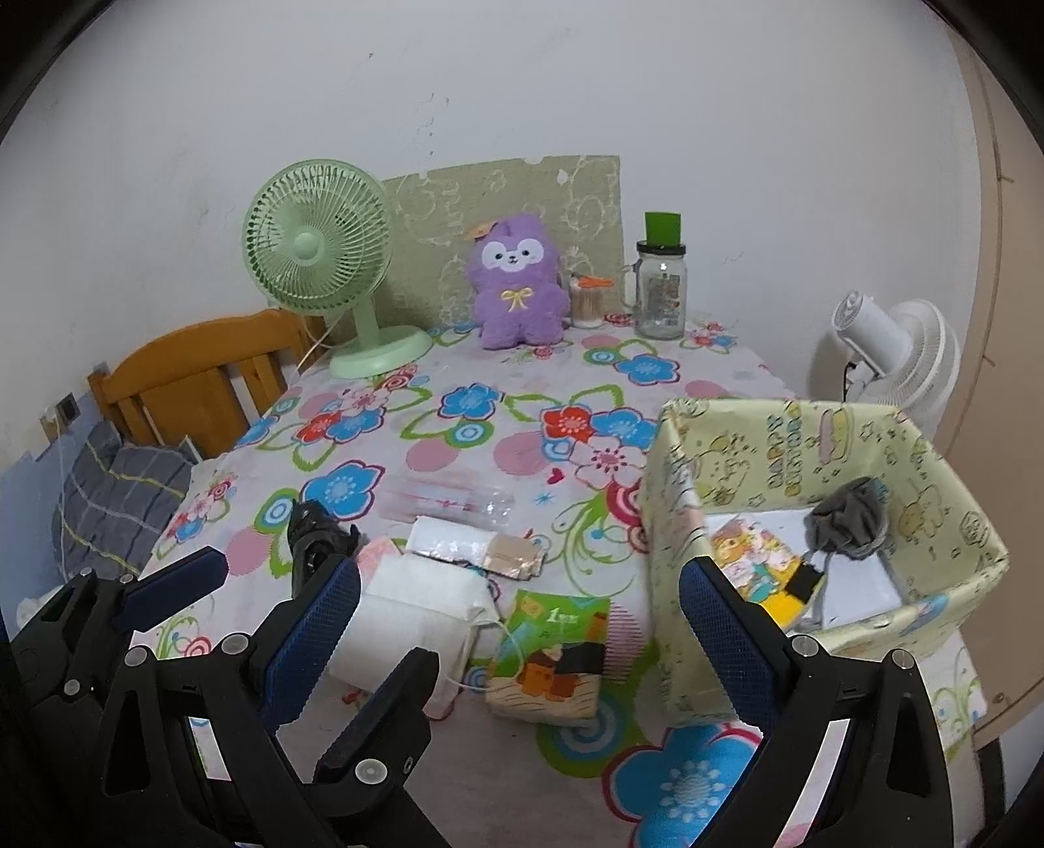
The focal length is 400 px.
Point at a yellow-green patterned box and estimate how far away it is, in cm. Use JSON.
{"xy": [672, 522], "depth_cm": 16.9}
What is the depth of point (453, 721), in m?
0.174
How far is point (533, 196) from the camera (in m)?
0.558
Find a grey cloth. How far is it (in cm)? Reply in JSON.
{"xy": [848, 514], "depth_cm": 18.4}
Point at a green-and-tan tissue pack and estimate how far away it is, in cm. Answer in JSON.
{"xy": [555, 659], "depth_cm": 18.0}
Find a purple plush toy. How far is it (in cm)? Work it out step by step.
Location: (515, 287)
Endpoints: (472, 288), (560, 275)
Span in pixels = √((560 - 472)² + (288 - 275)²) = 89 px
Actual span ≈ 13.0 cm
Depth = focal length × actual span / span in pixels = 400 × 13.0 / 89 = 58.4 cm
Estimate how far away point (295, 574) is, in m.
0.218
